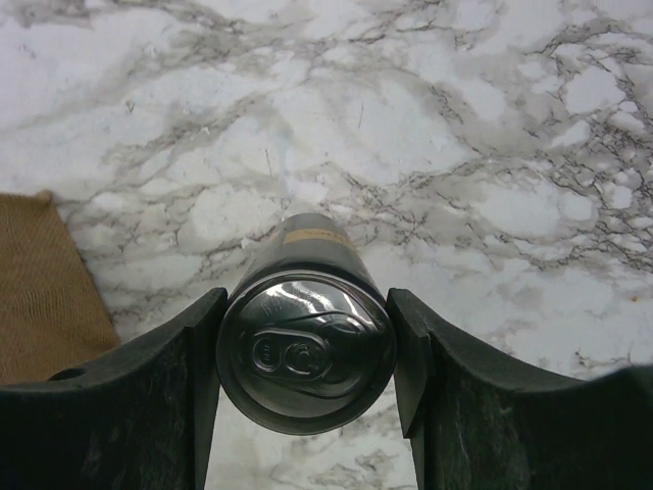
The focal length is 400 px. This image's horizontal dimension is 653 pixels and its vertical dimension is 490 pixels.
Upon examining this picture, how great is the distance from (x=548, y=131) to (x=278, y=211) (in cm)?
24.4

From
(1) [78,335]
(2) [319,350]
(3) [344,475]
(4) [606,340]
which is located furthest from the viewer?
(4) [606,340]

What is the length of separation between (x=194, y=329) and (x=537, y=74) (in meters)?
0.36

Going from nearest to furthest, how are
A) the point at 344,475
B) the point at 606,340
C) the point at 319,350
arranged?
the point at 319,350 → the point at 344,475 → the point at 606,340

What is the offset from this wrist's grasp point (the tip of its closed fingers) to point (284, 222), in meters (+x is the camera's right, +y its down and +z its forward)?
(-0.027, -0.037, 0.154)

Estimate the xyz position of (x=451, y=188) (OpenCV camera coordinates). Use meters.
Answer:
(0.103, -0.049, 0.336)

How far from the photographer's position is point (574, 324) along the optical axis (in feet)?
1.17

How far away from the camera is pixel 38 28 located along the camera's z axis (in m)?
0.29

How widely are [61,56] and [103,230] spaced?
13.0 cm

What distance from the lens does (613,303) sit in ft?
1.18

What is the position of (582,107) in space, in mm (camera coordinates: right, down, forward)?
(224, -123, 350)

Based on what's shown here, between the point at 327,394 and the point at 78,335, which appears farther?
the point at 78,335

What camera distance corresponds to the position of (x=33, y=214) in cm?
27.4

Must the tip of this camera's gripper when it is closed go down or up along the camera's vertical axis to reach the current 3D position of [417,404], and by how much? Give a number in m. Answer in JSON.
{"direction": "down", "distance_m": 0.024}

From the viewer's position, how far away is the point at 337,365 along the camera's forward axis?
4.63 inches

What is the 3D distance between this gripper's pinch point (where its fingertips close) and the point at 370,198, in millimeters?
191

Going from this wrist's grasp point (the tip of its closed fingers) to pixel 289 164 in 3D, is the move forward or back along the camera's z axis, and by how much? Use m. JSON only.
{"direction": "forward", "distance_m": 0.168}

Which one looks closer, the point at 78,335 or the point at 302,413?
the point at 302,413

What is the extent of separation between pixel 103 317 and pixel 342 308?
0.25m

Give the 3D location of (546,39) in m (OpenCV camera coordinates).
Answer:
(0.189, -0.180, 0.344)

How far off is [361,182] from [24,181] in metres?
0.25

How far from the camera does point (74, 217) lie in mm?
296

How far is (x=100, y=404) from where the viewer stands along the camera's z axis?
0.06m

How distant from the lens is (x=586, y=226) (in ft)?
1.16

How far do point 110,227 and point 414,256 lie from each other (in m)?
0.24

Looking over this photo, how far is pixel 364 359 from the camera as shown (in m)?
0.12

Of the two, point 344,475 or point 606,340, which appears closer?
point 344,475
